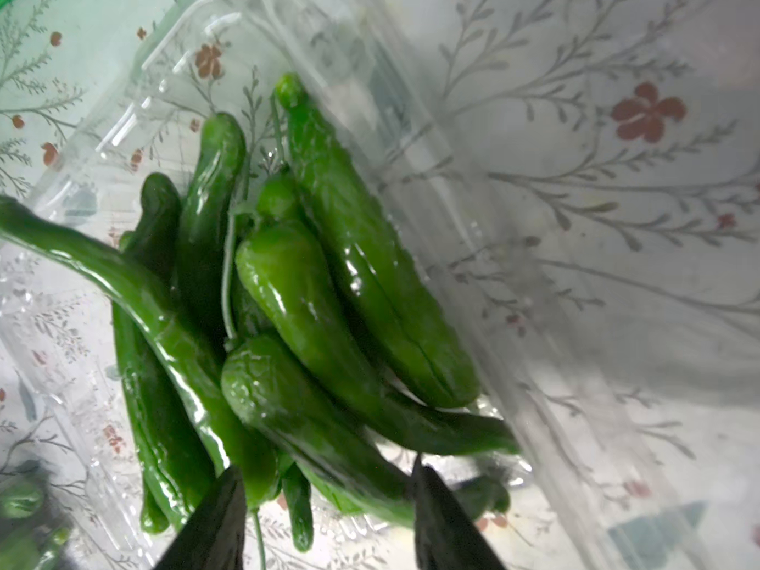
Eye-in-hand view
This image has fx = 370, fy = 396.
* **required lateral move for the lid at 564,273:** right
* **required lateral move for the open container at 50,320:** left
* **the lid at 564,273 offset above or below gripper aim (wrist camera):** 3.9 cm up
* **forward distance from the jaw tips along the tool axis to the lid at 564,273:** 3.9 cm
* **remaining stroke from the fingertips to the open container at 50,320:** 10.3 cm
